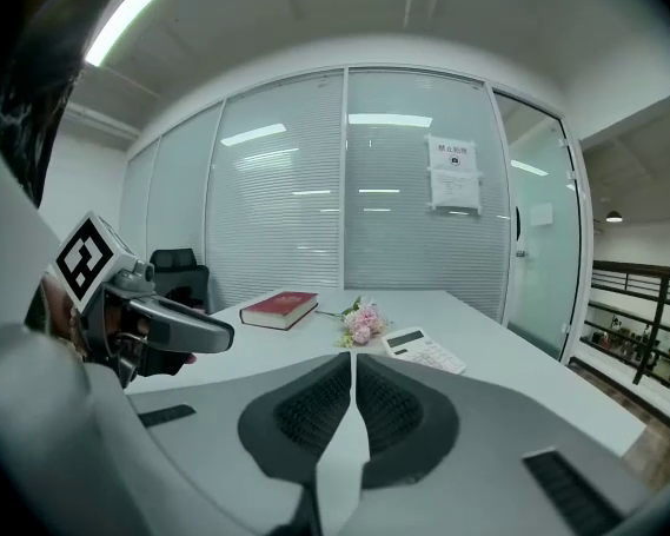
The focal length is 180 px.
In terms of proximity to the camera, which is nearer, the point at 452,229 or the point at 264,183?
the point at 452,229

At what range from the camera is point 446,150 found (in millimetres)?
899

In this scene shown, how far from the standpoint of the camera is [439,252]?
0.993m

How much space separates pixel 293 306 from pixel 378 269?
63.8 centimetres

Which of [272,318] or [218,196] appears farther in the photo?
[218,196]

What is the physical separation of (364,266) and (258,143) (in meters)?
1.215

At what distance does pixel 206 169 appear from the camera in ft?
4.134

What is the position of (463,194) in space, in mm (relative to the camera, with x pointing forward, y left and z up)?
(909, -799, 463)

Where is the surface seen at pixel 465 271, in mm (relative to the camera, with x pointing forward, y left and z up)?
(970, -833, -25)

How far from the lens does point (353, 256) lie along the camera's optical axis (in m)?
1.093

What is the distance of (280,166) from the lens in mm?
1126

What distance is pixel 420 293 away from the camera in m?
0.929

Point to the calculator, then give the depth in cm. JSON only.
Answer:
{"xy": [425, 350], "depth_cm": 33.3}

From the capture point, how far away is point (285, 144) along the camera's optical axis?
3.638ft

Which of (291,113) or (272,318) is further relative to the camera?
(291,113)

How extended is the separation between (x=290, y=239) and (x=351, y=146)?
2.420 ft

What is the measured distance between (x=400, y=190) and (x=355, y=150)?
1.324ft

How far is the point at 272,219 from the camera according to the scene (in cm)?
116.6
